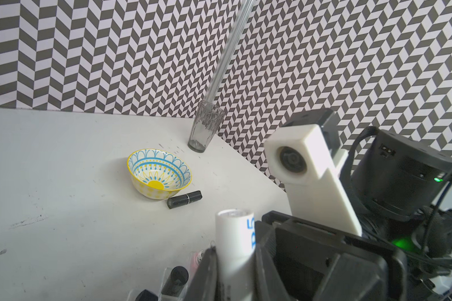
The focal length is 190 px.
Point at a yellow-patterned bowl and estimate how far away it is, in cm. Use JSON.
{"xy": [162, 174], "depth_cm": 42.3}
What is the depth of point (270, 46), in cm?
71.8
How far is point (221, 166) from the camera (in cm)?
61.1
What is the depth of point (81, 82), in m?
0.481
